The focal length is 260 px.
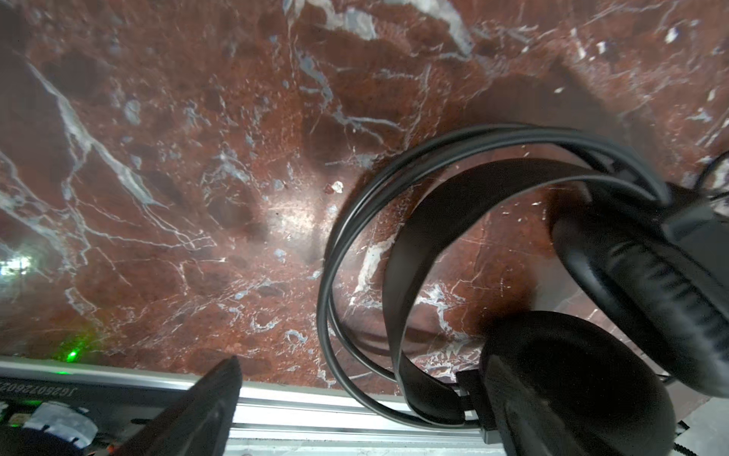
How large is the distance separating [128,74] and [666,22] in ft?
0.819

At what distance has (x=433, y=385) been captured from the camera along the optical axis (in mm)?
183

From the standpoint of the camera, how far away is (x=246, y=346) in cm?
16.8

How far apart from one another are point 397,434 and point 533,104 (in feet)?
0.975

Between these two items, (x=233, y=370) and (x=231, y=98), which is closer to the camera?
(x=233, y=370)

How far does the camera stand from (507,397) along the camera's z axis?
8.0 centimetres

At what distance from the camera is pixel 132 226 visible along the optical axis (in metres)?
0.120

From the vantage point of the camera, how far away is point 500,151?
0.462ft

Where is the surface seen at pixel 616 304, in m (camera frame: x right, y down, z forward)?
(0.146, 0.042, 0.147)

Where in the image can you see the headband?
(414, 244)

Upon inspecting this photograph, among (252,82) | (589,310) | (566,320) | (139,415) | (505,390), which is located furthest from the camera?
(589,310)

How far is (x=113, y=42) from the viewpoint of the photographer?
3.60 inches

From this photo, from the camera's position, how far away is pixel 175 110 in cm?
10.4

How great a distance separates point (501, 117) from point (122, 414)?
0.906 ft

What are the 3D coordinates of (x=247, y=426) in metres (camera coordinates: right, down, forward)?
(-0.093, 0.151, 0.206)

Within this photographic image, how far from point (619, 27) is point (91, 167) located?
250mm

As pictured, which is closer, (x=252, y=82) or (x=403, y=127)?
(x=252, y=82)

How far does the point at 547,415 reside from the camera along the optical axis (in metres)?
0.064
